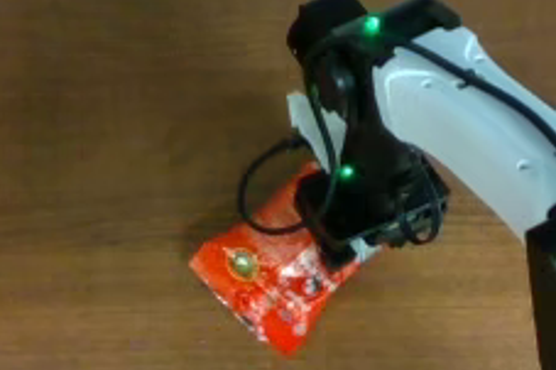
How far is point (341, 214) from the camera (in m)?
0.823
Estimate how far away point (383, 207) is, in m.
0.804
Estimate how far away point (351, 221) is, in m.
0.819
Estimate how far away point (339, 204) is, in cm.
82.8
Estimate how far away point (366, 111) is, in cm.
70.5
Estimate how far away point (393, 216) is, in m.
0.817
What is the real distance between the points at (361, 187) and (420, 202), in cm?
6.2
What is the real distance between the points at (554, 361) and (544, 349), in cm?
0.8
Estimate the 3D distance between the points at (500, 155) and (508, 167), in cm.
0.9
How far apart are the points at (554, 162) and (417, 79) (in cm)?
11.1
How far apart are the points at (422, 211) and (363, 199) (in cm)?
5.3
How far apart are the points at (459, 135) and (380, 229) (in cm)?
21.7
